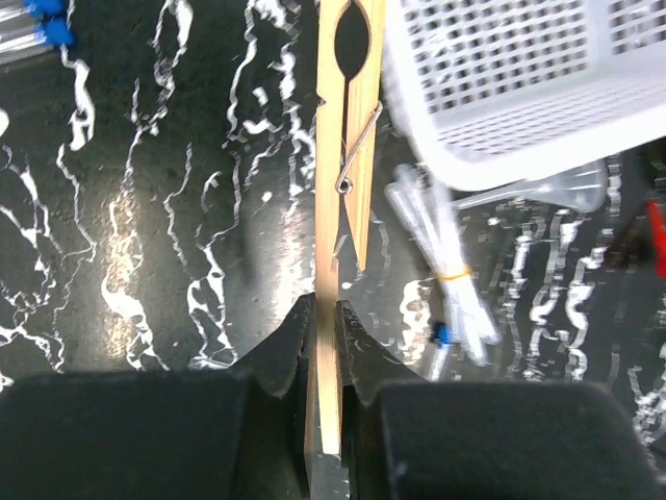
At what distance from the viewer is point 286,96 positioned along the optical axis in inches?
11.02

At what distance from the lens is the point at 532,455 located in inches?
1.21

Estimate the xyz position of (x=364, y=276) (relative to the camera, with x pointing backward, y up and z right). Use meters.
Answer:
(-0.317, -0.018, 0.024)

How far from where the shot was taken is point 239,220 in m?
0.285

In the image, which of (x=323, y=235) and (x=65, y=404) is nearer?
(x=65, y=404)

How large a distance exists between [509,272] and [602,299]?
4.45 inches

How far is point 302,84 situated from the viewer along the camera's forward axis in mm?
281

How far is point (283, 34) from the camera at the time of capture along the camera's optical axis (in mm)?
273

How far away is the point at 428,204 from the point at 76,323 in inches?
10.07

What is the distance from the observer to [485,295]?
35.0 cm

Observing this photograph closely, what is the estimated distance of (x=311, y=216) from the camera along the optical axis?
0.979ft

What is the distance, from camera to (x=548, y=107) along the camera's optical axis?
11.68 inches

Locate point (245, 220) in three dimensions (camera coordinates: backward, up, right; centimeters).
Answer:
(-28.6, 2.4, -6.3)

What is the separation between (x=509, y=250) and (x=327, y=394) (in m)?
0.261

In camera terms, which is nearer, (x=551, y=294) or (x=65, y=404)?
(x=65, y=404)

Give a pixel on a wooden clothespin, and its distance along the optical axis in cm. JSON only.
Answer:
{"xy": [338, 156], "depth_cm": 11.3}

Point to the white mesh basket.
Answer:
(520,93)

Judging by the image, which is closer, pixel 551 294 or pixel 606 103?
pixel 606 103

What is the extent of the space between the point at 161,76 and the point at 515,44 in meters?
0.262
